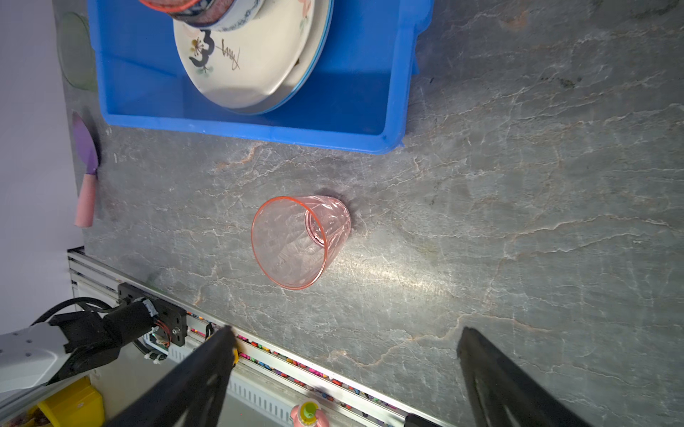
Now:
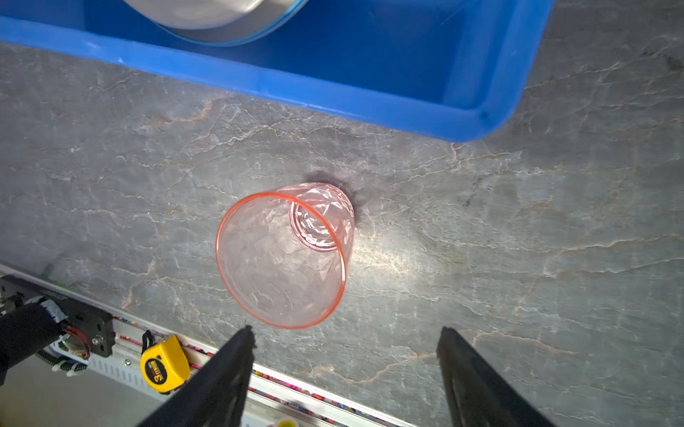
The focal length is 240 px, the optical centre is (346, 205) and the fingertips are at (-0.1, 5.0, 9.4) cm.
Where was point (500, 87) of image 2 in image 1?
[390, 121]
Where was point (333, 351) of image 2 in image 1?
[345, 335]
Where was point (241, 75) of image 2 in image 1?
[261, 132]
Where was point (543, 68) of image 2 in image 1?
[469, 98]
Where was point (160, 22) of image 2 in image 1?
[225, 106]
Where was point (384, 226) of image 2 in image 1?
[373, 226]
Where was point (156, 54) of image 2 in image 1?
[221, 126]
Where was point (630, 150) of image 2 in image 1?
[550, 149]
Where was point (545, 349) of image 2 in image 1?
[521, 328]
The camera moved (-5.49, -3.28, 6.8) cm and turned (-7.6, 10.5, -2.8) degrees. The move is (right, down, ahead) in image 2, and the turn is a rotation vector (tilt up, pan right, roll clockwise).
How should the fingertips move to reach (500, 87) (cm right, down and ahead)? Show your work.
Match in image 1: (390, 121)
Lens distortion: small
With the camera's turn undone = (390, 121) rotated by (7.6, -10.5, 2.8) degrees = (352, 87)
Shift in x = 352 − 500 = -148 px
Pixels from centre = 352 − 346 = 6 px
Depth = (focal length × move right − pixels from centre × move ahead) ÷ shift = (240 × (-5.49) − 6 × 6.8) ÷ (-148) = (-1317.6 − 40.8) ÷ (-148) = -1358.4 ÷ (-148) = 9.2 cm
Right of the camera ≈ 5.9 cm
Down from the camera ≈ -4.3 cm
From the fingertips = (right, down, depth) − fingertips = (5.9, -4.3, 9.2) − (-0.1, 5.0, 9.4) = (6.0, -9.3, -0.2) cm
Would closing now pinch that exact spot? no
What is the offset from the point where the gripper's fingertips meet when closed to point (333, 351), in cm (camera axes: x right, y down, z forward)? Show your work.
Match in image 1: (345, 335)
Lens distortion: small
With the camera's turn undone = (345, 335) rotated by (7.6, -10.5, 2.8) degrees = (296, 297)
Shift in y = 297 − 351 = -54 px
Pixels from centre = 297 − 205 = 92 px
Depth = (focal length × move down − pixels from centre × move ahead) ÷ shift = (240 × (-3.28) − 92 × 6.8) ÷ (-54) = (-787.2 − 625.6) ÷ (-54) = -1412.8 ÷ (-54) = 26.2 cm
Right of the camera ≈ -1.3 cm
Down from the camera ≈ 14.9 cm
From the fingertips = (right, down, depth) − fingertips = (-1.3, 14.9, 26.2) − (-0.1, 5.0, 9.4) = (-1.2, 9.9, 16.8) cm
Would closing now pinch that exact spot? no
